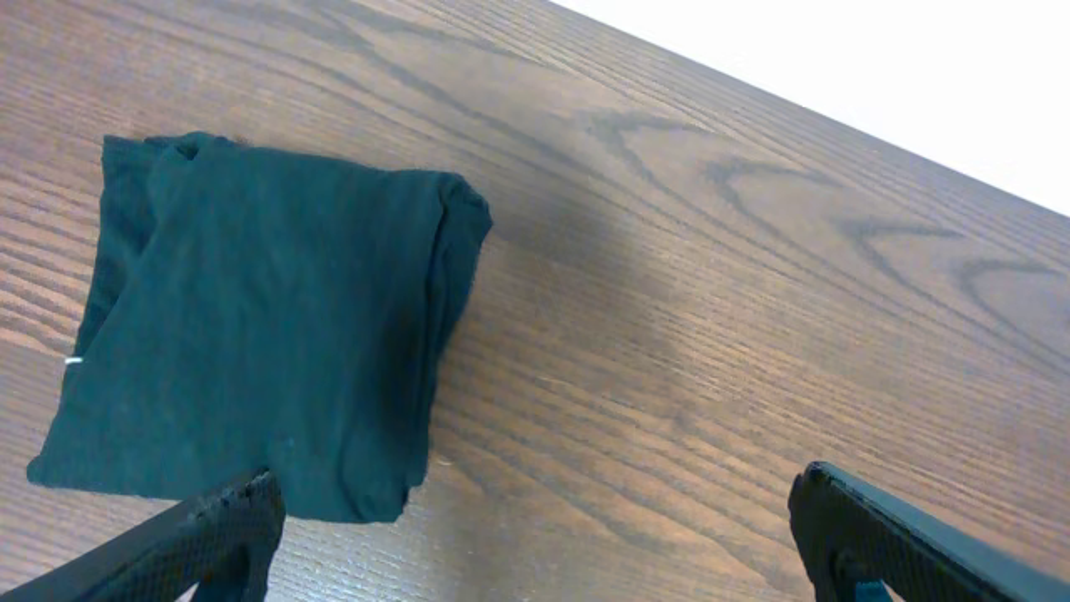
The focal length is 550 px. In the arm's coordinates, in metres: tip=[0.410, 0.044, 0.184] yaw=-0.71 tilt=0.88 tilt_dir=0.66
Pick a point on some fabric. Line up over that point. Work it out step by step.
Fabric: at (285, 273)
Where the gripper would land: (443, 517)
Offset right in the image ≈ -0.088 m
Offset up in the image ≈ 0.110 m
Image right, in the arm's axes = (cos(yaw), sin(yaw)) = (cos(-0.71), sin(-0.71)) = (0.758, -0.652)
Image up, in the arm's axes = (-sin(yaw), cos(yaw)) = (0.652, 0.758)
Move = offset right × image right + offset up × image up = -0.088 × (0.758, -0.652) + 0.110 × (0.652, 0.758) = (0.005, 0.141) m
Target = tip + move = (0.410, 0.044) + (0.005, 0.141) = (0.415, 0.185) m
Length of the move = √(0.005² + 0.141²) = 0.141 m
Lined up before the move (within 0.02 m)? 0.141 ≥ 0.02, so no
